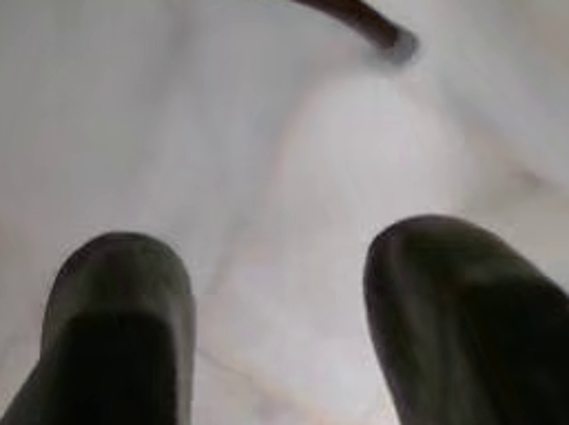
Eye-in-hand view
Between the surface at x=193, y=224 and the surface at x=379, y=264, the lens is nearest to the surface at x=379, y=264.
The distance between the lens and the surface at x=291, y=69 is 70 centimeters.
From where the picture was taken, the surface at x=100, y=149 is about 66 centimeters away.
